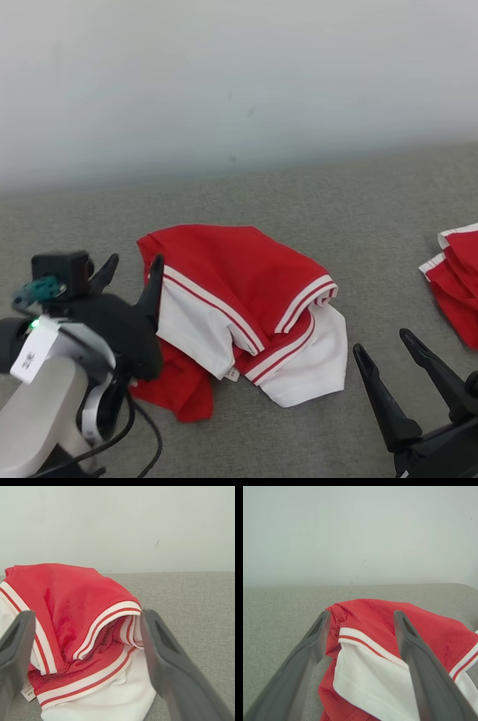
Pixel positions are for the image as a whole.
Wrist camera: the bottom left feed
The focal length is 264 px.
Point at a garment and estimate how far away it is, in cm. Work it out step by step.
Location: (69, 601)
Edges: (38, 703), (101, 574)
Span in the image = √((101 - 38)² + (703 - 574)²) = 144 px
Physical span ≈ 13.9 cm
Depth = focal length × physical span / span in the image = 264 × 13.9 / 144 = 25.5 cm
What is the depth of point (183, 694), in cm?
7.2
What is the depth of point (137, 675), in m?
0.264
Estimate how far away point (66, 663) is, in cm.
25.5
